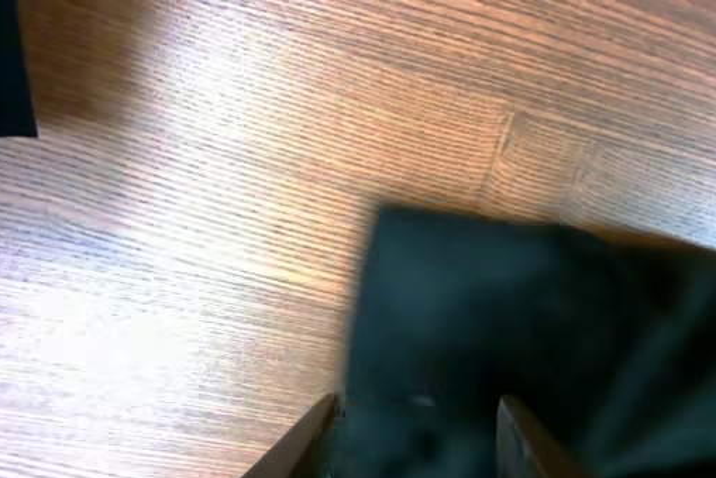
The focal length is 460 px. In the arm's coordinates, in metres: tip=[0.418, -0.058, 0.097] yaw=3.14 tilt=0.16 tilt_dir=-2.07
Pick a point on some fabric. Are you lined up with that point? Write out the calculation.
Fabric: at (3, 103)
Spot straight below the gripper: (404, 255)
Offset right in the picture ≈ -0.129 m
Offset up in the picture ≈ 0.062 m
Picture right, in the arm's axes = (cos(yaw), sin(yaw)) = (cos(3.14), sin(3.14)) = (-1.000, 0.002)
Picture up, in the arm's axes = (-sin(yaw), cos(yaw)) = (-0.002, -1.000)
Move = offset right × picture right + offset up × picture up = -0.129 × (-1.000, 0.002) + 0.062 × (-0.002, -1.000) = (0.129, -0.062) m
Goal = tip + move = (0.418, -0.058) + (0.129, -0.062) = (0.547, -0.120) m
Length of the move = √(0.129² + (-0.062)²) = 0.143 m
Lined up (within 0.02 m)? 0.143 ≥ 0.02, so no
